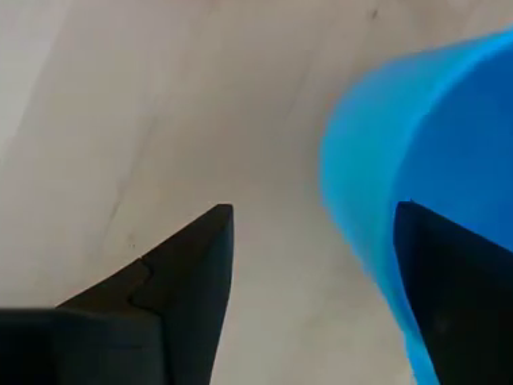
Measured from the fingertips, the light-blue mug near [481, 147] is 10 centimeters away.
